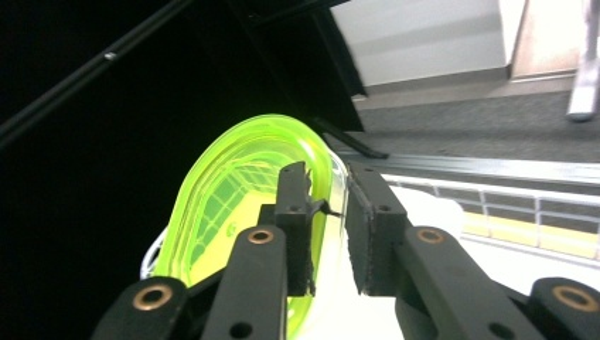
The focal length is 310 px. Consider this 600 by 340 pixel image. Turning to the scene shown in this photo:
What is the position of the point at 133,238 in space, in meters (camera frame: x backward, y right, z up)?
(-1.061, -0.575, -0.239)

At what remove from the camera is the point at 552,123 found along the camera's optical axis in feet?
3.901

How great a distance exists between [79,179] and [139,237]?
276 mm

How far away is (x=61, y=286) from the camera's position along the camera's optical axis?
0.926 metres

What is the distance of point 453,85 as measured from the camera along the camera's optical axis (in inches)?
63.05

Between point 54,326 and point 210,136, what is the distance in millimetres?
774

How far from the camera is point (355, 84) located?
189.4 centimetres

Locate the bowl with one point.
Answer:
[227, 206]

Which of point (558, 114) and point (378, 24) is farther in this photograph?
point (378, 24)

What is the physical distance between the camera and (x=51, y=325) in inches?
36.13

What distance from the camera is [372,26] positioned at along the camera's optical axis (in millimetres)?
1567

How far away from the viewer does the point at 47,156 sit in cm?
86.2

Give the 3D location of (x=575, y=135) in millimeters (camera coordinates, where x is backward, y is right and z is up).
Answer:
(-1119, 1010, 126)

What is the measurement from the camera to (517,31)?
4.978ft

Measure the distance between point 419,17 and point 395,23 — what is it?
0.118 metres

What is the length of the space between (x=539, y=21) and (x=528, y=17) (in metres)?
0.082

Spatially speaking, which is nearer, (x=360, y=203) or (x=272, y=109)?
(x=360, y=203)

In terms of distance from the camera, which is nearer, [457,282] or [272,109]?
[457,282]
